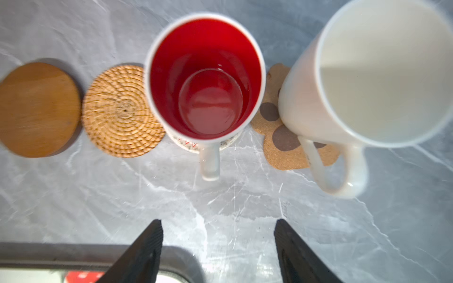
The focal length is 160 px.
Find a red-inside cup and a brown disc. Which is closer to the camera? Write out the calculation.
Red-inside cup: pixel (183, 57), depth ≈ 13.8 cm
Brown disc: pixel (40, 105), depth ≈ 19.2 cm
Comparison: 13.8 < 19.2
Closer: red-inside cup
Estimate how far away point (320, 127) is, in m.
0.104
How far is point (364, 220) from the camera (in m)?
0.190
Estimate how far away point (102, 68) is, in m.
0.204
